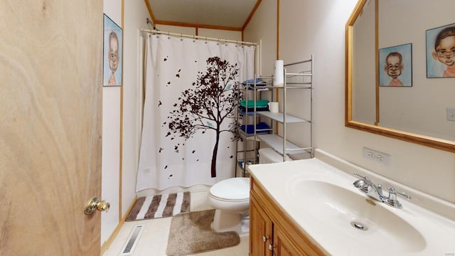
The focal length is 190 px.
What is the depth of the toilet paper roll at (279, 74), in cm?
151.5
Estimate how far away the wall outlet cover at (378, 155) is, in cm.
100.7
